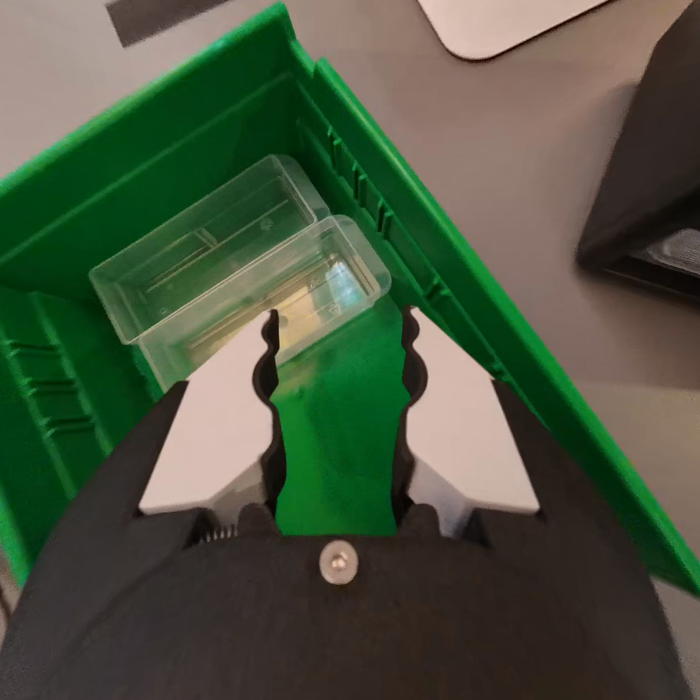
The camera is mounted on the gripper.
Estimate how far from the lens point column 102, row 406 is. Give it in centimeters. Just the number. 18.0
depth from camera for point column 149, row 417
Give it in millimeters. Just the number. 78
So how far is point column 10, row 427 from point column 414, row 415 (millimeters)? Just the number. 180
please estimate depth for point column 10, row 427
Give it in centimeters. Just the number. 13.8
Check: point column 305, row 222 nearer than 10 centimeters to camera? No.
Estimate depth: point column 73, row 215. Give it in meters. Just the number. 0.161
